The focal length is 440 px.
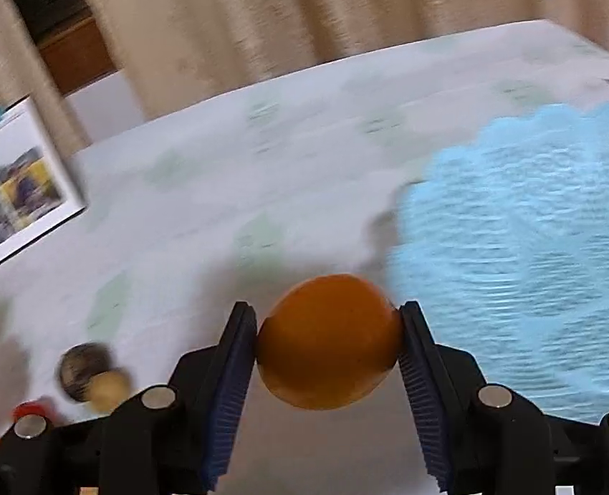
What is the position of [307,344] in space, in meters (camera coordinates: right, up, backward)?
(0.001, -0.025, -0.111)

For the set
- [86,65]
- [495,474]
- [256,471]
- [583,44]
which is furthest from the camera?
[86,65]

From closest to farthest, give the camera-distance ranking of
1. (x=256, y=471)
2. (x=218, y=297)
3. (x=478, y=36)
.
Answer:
(x=256, y=471), (x=218, y=297), (x=478, y=36)

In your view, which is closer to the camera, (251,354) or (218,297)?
(251,354)

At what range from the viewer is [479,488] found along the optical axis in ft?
0.208

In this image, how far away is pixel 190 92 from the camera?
2.354ft

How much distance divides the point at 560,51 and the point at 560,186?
262 mm

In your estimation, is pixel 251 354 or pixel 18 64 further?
pixel 18 64

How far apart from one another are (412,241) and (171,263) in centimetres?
19.7

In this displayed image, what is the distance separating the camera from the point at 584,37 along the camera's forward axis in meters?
0.649

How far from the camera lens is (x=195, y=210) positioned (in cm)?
36.7

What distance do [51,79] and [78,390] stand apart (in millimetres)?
705

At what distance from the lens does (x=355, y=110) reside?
40.7 centimetres

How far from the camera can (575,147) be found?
22.5 centimetres

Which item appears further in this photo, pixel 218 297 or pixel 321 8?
pixel 321 8

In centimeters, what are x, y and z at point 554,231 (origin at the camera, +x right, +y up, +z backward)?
(14.4, 0.6, -22.6)

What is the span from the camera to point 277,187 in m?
0.353

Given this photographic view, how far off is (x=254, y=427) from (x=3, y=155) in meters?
0.402

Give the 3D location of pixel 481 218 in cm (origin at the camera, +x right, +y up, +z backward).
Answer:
(9.7, 1.5, -22.8)

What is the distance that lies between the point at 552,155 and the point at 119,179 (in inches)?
16.85

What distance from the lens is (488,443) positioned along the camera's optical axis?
67 millimetres

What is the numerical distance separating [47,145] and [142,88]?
283 mm

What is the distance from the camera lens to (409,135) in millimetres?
350
